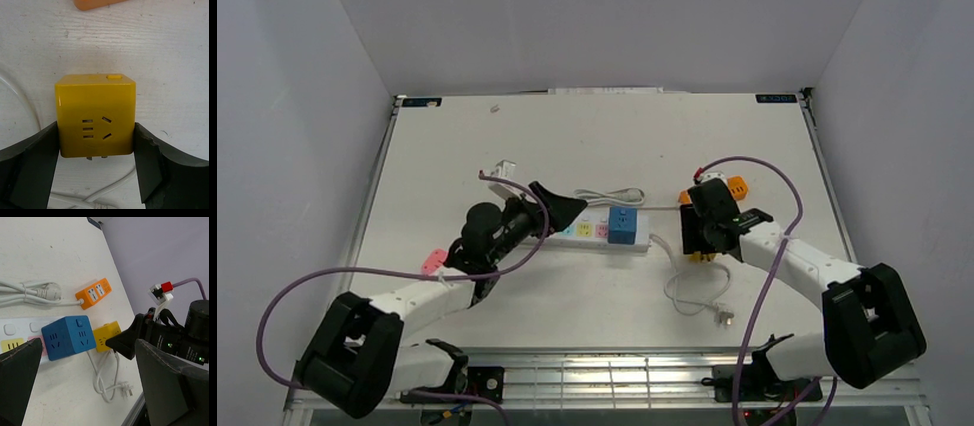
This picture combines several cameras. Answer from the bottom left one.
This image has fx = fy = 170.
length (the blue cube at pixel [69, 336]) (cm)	8.1
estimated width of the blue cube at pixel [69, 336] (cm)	5.7
